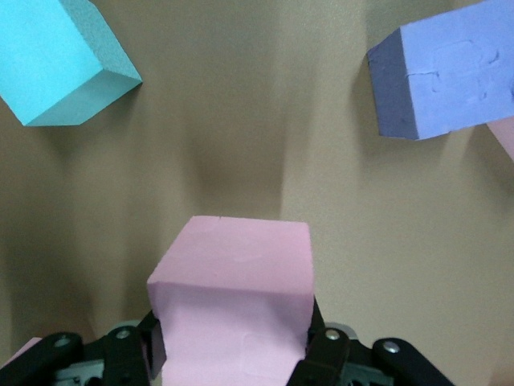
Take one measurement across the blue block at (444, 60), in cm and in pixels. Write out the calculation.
Actual size: about 6.1 cm
Endpoints: (433, 17), (462, 127)
Size in the image = sqrt((462 - 433)^2 + (127 - 17)^2) = 114 px
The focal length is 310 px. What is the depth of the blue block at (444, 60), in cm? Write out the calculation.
Depth = focal length * actual size / size in the image = 310 * 6.1 / 114 = 16.6 cm
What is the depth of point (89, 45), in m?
0.172
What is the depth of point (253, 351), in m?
0.125
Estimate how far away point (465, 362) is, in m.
0.278
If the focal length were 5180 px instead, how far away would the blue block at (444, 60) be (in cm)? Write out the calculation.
Depth = focal length * actual size / size in the image = 5180 * 6.1 / 114 = 277.2 cm
